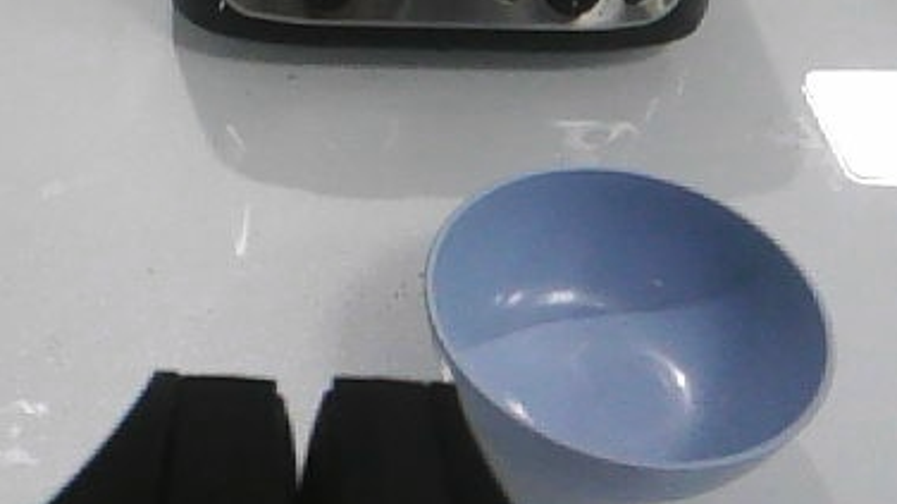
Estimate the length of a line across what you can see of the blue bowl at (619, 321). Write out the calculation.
Real span ~ 13.1 cm
Opposite edges: (430, 260), (819, 393)
Span in pixels = sqrt((819 - 430)**2 + (393 - 260)**2) = 411 px
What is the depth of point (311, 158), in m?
0.525
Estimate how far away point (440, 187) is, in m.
0.513
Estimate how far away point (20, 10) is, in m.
0.600
